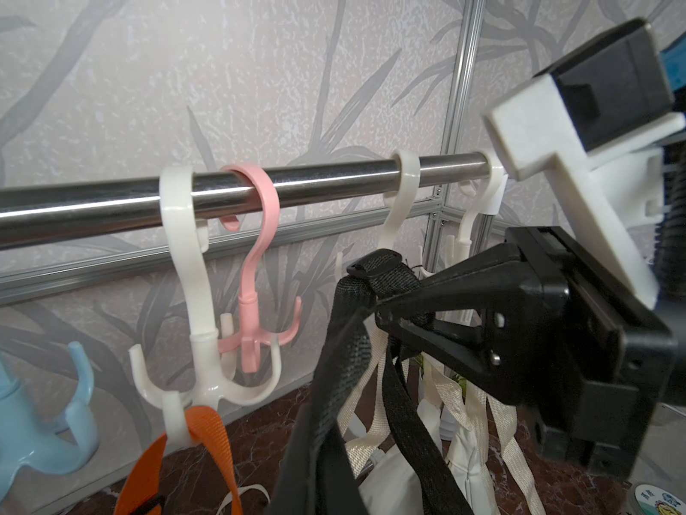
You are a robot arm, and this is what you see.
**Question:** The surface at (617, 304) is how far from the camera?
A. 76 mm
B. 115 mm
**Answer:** B.

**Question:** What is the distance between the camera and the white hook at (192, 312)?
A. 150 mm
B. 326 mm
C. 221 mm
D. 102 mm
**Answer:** A.

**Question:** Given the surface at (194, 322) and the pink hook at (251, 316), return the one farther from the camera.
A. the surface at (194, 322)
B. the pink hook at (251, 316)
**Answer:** B.

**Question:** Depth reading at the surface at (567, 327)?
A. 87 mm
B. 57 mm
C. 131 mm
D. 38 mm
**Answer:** C.

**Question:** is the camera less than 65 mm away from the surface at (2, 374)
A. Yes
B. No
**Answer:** B.

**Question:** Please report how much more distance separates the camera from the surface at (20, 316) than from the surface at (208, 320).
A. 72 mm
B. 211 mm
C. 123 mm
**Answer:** B.

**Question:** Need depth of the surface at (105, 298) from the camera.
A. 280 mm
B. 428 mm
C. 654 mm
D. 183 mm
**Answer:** B.

